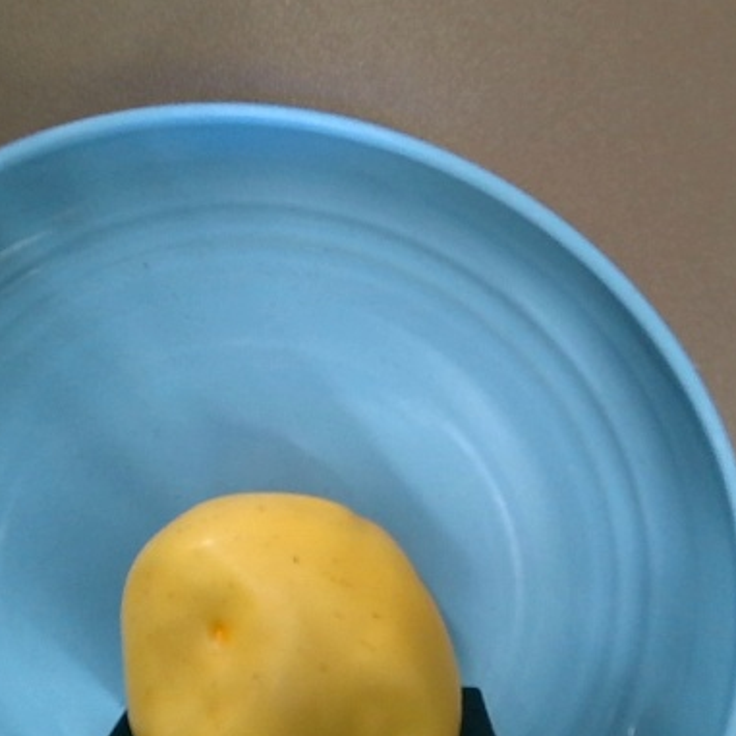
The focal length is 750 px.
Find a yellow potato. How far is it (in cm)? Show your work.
Position in the image: (294, 679)
Edge pixels: (128, 702), (458, 702)
Apparent size = 458 - 128 = 330 px
True size ≈ 5.4 cm
Depth = focal length · true size / apparent size = 750 · 5.4 / 330 = 12.3 cm
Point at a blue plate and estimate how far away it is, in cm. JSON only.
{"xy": [143, 313], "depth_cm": 14.5}
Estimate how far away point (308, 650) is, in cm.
11.4
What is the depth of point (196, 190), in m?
0.13
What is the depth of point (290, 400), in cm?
15.0
